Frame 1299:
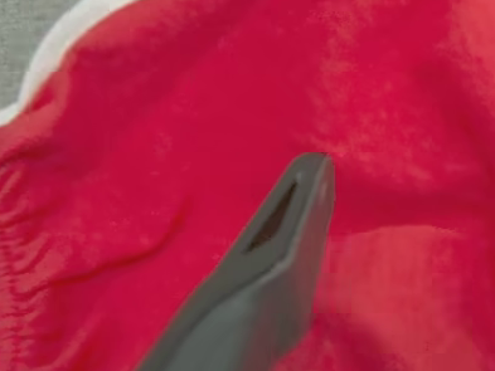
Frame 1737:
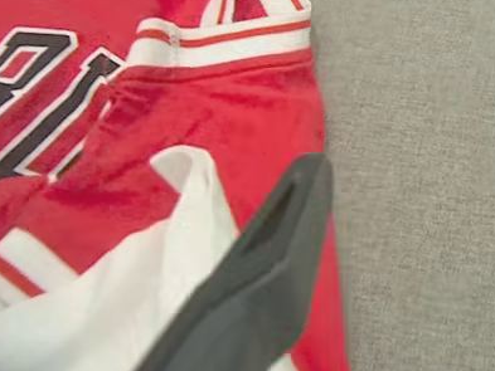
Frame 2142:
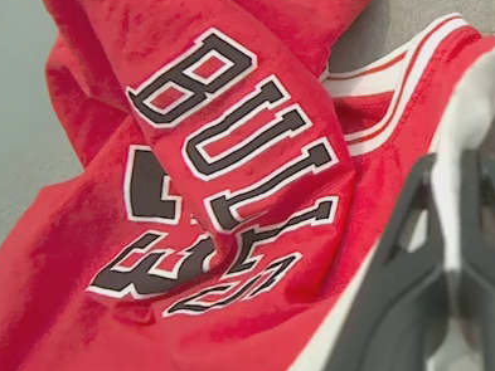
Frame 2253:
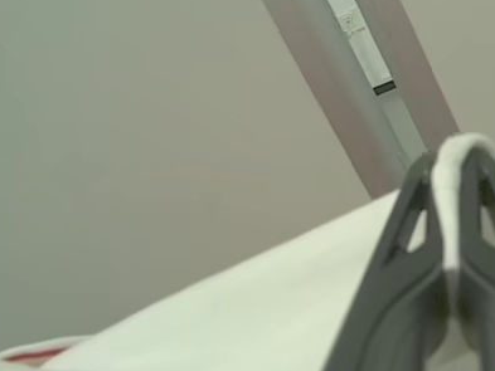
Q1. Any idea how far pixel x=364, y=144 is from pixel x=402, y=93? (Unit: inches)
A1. 1.9

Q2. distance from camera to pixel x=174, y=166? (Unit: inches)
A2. 19.9

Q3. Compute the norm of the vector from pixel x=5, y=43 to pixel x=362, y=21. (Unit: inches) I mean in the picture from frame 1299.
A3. 5.1

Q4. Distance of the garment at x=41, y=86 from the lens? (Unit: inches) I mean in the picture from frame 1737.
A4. 9.4

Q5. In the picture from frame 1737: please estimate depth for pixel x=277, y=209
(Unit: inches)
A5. 3.8

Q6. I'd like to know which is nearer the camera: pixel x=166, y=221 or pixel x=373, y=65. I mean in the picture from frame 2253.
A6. pixel x=373, y=65

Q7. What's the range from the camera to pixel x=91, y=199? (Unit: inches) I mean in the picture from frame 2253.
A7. 21.3

